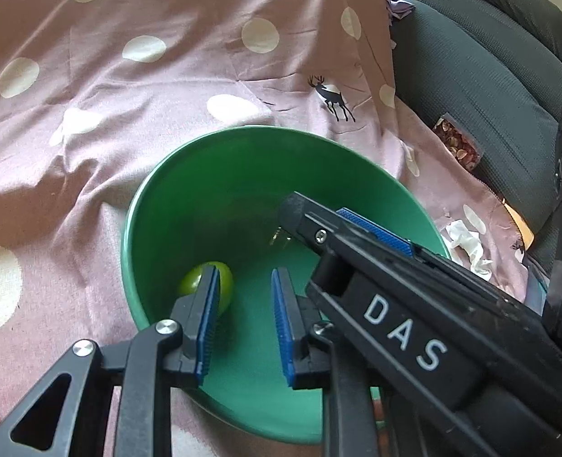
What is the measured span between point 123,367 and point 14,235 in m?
0.179

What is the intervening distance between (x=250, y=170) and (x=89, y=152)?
134 millimetres

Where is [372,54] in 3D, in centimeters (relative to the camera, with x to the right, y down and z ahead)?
(19.7, -34.4, 46.2)

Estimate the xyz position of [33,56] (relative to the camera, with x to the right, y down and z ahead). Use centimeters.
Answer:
(-33.2, -22.9, 20.7)

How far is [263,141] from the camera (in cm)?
18.7

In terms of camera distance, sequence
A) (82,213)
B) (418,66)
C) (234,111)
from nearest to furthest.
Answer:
(82,213)
(234,111)
(418,66)

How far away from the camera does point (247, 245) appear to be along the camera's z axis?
0.193 metres

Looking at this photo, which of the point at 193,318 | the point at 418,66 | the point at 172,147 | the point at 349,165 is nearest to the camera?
the point at 193,318

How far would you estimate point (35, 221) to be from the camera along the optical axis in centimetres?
14.9

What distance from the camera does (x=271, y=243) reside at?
20.3cm

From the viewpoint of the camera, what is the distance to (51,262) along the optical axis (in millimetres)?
149

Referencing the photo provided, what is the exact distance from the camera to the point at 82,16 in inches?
9.39

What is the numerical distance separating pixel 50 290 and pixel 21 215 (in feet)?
0.213

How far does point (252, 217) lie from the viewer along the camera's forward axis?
0.197 m

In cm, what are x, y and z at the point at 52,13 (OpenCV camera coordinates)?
(-32.7, -31.1, 20.4)

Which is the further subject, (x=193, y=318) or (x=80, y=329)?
(x=80, y=329)

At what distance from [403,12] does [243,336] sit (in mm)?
808

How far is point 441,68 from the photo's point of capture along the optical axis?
490 millimetres

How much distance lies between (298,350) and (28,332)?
0.176 metres

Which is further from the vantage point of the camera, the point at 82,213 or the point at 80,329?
the point at 82,213

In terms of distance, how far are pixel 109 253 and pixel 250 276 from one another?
0.095m

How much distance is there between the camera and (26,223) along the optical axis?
0.475ft

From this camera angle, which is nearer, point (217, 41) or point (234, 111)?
point (234, 111)
